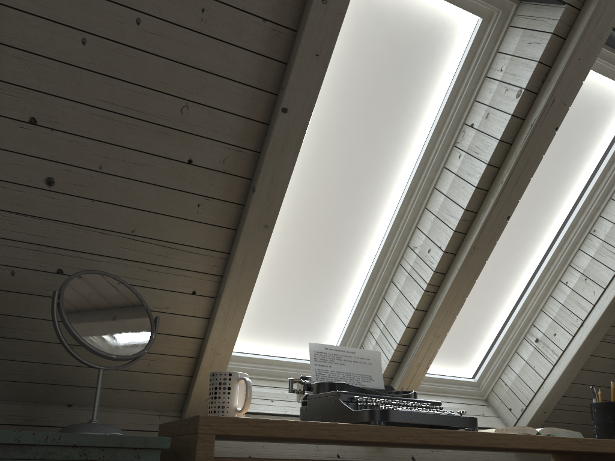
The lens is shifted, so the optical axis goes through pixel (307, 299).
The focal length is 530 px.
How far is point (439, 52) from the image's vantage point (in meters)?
1.39

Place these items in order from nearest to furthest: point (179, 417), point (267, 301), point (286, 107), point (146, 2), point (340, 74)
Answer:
1. point (146, 2)
2. point (286, 107)
3. point (340, 74)
4. point (179, 417)
5. point (267, 301)

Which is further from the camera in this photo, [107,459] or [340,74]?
[340,74]

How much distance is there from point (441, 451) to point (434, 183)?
89cm

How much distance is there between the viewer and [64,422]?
1.32m

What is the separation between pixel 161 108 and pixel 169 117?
0.02 metres

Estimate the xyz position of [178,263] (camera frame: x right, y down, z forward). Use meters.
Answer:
(-0.30, -0.08, 1.21)

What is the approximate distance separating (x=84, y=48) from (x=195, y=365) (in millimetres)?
765

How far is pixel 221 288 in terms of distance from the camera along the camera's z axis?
1251 mm

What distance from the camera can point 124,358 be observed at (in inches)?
38.2

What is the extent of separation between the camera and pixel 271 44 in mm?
1028

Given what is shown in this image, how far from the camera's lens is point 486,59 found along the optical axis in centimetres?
135

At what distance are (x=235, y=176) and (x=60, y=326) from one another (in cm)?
53

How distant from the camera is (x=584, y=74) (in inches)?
47.5

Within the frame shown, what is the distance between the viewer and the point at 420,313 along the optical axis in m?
1.50

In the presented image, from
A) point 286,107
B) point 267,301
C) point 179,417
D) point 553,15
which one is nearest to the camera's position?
point 286,107

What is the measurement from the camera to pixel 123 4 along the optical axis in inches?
36.4

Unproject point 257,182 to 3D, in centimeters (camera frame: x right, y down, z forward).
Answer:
(-11, -25, 112)

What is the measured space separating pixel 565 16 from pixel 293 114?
654 mm

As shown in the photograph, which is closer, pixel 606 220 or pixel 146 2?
pixel 146 2

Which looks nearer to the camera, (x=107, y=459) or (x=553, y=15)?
(x=107, y=459)

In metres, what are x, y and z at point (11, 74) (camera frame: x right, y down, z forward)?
(-0.52, -0.40, 0.93)

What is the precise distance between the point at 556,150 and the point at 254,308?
1066mm
